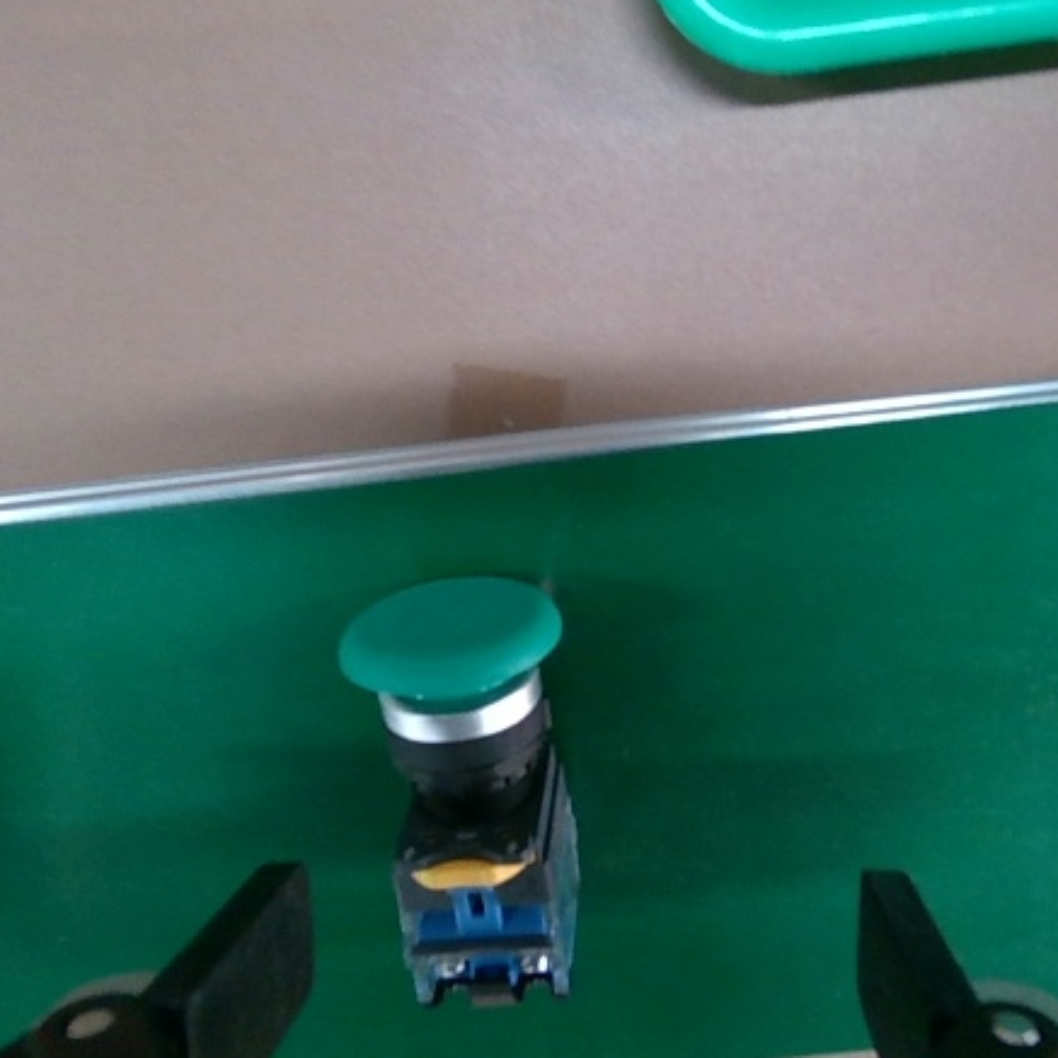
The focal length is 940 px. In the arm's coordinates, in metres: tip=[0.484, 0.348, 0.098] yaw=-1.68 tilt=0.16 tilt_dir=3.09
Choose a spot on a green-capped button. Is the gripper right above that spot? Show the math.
Green-capped button: pixel (451, 640)
Where the gripper would land: (599, 799)
Offset right in the picture ≈ -0.025 m
Offset up in the picture ≈ 0.044 m
Picture right, in the arm's axes = (cos(yaw), sin(yaw)) = (cos(-1.68), sin(-1.68)) = (-0.109, -0.994)
Picture up, in the arm's axes = (-sin(yaw), cos(yaw)) = (0.994, -0.109)
Move = offset right × picture right + offset up × picture up = -0.025 × (-0.109, -0.994) + 0.044 × (0.994, -0.109) = (0.046, 0.020) m
Goal = tip + move = (0.484, 0.348) + (0.046, 0.020) = (0.530, 0.368) m
Length of the move = √(0.046² + 0.020²) = 0.050 m
Lined up (within 0.02 m)? 0.050 ≥ 0.02, so no
